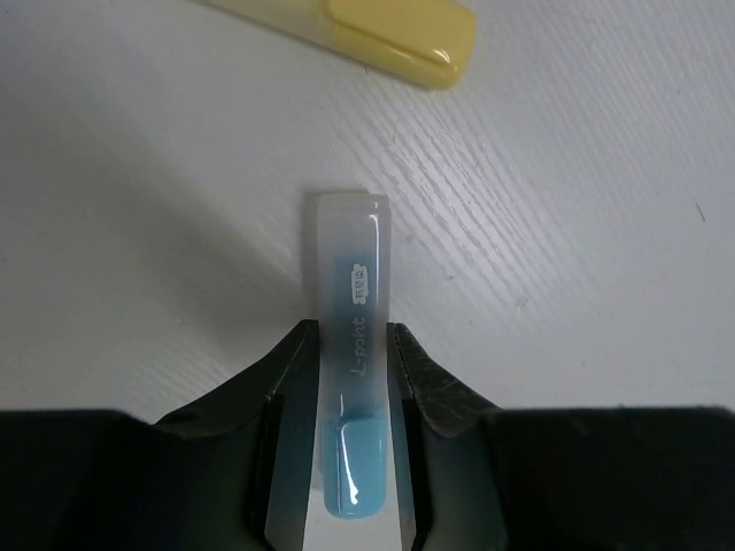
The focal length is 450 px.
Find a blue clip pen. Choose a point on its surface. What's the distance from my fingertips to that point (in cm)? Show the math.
Where the fingertips would meet: at (352, 331), depth: about 14.9 cm
Blue clip pen: at (353, 220), depth: about 13.9 cm
Ahead = object depth - fingertip depth = 13.9 - 14.9 = -1.0 cm
Right of the fingertips: about 0.0 cm
Down from the fingertips: about -3.5 cm
Straight-line distance = sqrt(ahead^2 + right^2 + down^2) = sqrt((-1.0)^2 + 0.0^2 + (-3.5)^2) = 3.6 cm
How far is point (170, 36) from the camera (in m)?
0.121
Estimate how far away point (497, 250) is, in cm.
16.6
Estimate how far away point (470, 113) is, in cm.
14.9
